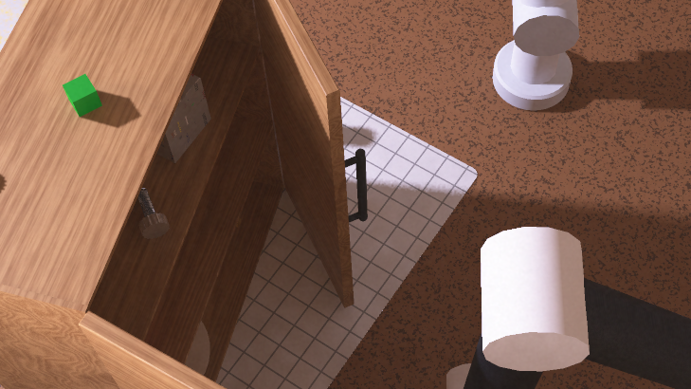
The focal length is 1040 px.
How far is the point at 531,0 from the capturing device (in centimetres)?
135.7

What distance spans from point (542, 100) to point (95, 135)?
2.488 feet

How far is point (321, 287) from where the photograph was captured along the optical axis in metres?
1.39

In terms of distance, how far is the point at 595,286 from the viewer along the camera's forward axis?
0.92 meters

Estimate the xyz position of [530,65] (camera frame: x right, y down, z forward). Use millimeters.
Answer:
(262, -182, 1470)

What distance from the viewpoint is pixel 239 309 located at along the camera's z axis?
137.2cm

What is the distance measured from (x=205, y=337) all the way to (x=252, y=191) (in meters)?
0.23

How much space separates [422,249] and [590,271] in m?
0.23

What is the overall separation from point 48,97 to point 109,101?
0.06 meters

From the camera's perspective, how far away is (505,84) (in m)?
1.51

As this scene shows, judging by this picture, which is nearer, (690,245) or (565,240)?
(565,240)

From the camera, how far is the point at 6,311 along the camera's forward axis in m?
0.91

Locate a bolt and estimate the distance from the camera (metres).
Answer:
(152, 218), 1.048 metres

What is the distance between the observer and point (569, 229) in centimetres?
142.3

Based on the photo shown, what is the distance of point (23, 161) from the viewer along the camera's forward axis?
0.93m

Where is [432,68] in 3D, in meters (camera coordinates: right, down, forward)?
(0.132, -0.190, 1.568)

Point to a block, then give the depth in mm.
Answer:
(82, 95), 938 mm
